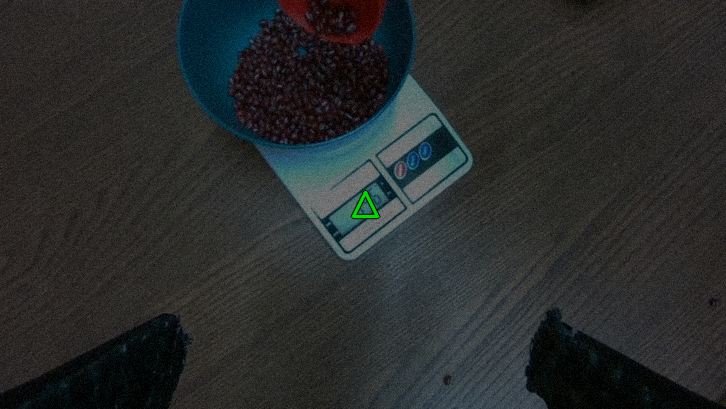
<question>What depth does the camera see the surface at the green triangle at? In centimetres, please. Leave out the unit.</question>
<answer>33.1</answer>
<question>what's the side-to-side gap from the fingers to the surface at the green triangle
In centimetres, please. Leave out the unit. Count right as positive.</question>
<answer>0.1</answer>
